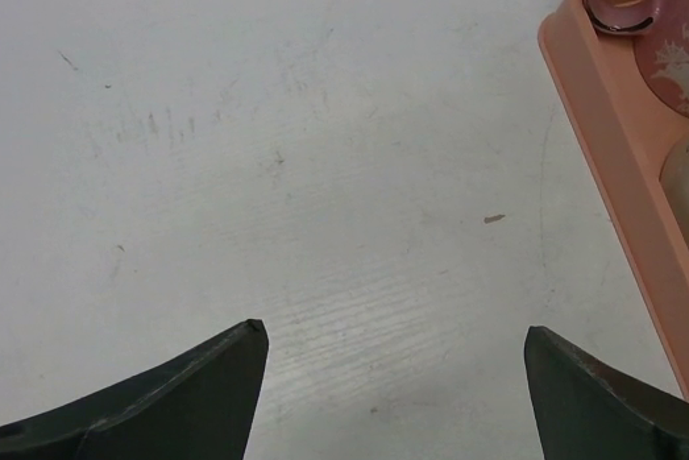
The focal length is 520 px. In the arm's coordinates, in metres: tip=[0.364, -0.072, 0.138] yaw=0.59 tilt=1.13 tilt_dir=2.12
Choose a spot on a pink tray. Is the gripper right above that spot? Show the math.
Pink tray: pixel (627, 129)
Where the gripper would land: (381, 367)
Error right in the picture ≈ 0.125 m
Error up in the picture ≈ 0.122 m
Picture right, in the arm's axes = (cos(yaw), sin(yaw)) = (cos(0.59), sin(0.59)) = (0.831, 0.556)
Picture up, in the arm's axes = (-sin(yaw), cos(yaw)) = (-0.556, 0.831)
Move = error right × picture right + error up × picture up = 0.125 × (0.831, 0.556) + 0.122 × (-0.556, 0.831) = (0.036, 0.171) m
Target = tip + move = (0.364, -0.072) + (0.036, 0.171) = (0.400, 0.099) m
Distance to move = √(0.036² + 0.171²) = 0.175 m
Lined up (within 0.02 m)? 0.175 ≥ 0.02, so no
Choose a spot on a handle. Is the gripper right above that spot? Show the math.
Handle: pixel (633, 20)
Where the gripper would land: (381, 367)
Error right in the picture ≈ 0.135 m
Error up in the picture ≈ 0.190 m
Picture right, in the arm's axes = (cos(yaw), sin(yaw)) = (cos(0.59), sin(0.59)) = (0.831, 0.556)
Picture up, in the arm's axes = (-sin(yaw), cos(yaw)) = (-0.556, 0.831)
Move = error right × picture right + error up × picture up = 0.135 × (0.831, 0.556) + 0.190 × (-0.556, 0.831) = (0.007, 0.233) m
Target = tip + move = (0.364, -0.072) + (0.007, 0.233) = (0.371, 0.161) m
Distance to move = √(0.007² + 0.233²) = 0.233 m
Lined up (within 0.02 m)? 0.233 ≥ 0.02, so no
